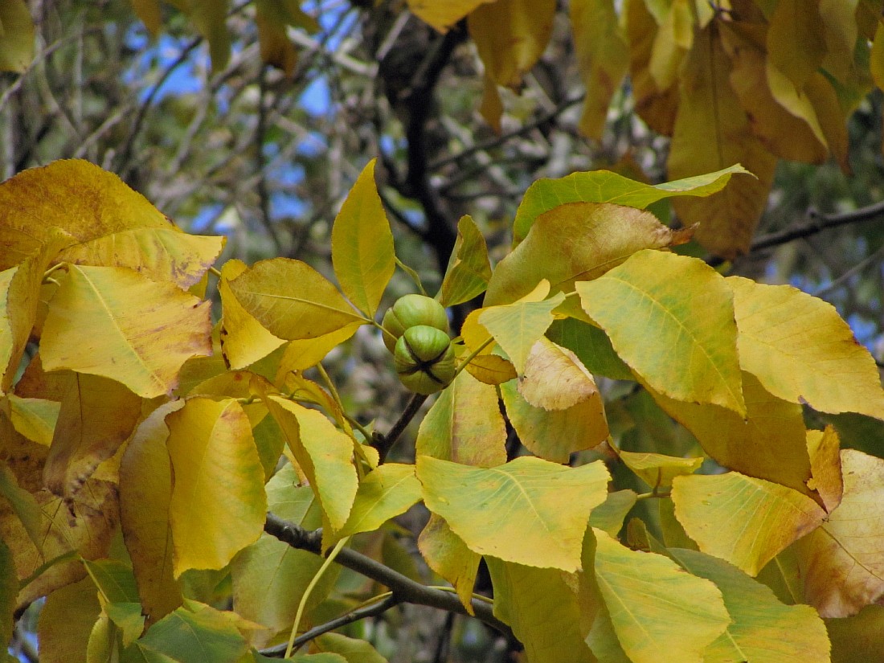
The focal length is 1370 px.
Pick the nearer of the spot at pixel column 791, row 448 and the tree branch at column 381, row 574. -> spot at pixel column 791, row 448
Not the pixel distance, the real one: how far is the green hickory nut at column 424, row 359 from the tree branch at column 381, row 574? Measure in centimetres. Roughly is fine. Number only. -> 14
Between the green leaf at column 608, row 192 and the spot at pixel column 791, row 448, how far is it? Measure in centimetres. Roughly is fine. Number only. -> 14
